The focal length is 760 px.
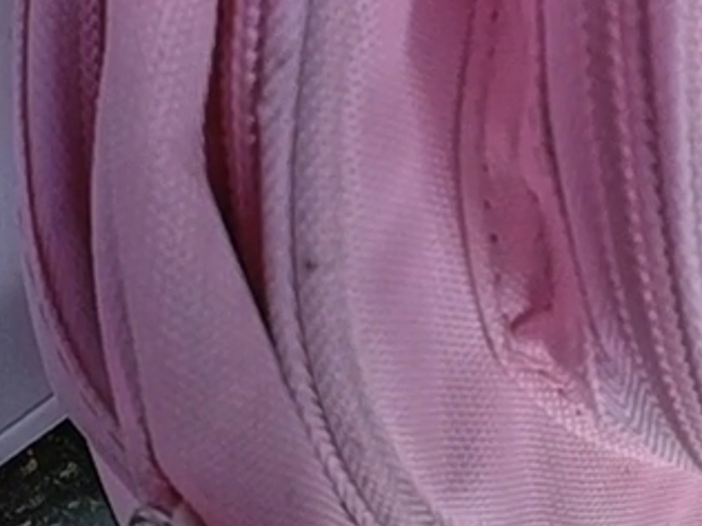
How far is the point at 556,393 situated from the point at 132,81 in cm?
6.4

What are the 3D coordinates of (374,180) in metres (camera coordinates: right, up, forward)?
(0.002, 0.009, 0.078)

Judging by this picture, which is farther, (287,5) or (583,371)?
(583,371)

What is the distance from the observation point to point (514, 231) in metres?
0.09

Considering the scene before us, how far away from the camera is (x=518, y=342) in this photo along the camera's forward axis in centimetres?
9.3

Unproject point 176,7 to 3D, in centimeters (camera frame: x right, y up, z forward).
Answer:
(-1.7, 2.5, 7.0)

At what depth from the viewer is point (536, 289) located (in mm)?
91

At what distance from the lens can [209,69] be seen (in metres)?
0.07

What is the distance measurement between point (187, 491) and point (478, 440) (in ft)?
0.11

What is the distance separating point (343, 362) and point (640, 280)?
0.04 m

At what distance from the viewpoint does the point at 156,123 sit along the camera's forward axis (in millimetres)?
71

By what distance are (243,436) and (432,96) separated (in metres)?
0.04

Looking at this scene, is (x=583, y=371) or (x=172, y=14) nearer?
(x=172, y=14)

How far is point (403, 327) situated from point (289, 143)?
2.3cm

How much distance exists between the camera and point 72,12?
3.12 inches

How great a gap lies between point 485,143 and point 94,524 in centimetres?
8.4

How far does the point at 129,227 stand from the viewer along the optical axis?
0.07 metres

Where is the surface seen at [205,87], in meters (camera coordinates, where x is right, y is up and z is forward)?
(-0.014, 0.017, 0.072)

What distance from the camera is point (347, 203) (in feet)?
0.25

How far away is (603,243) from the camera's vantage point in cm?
8.5
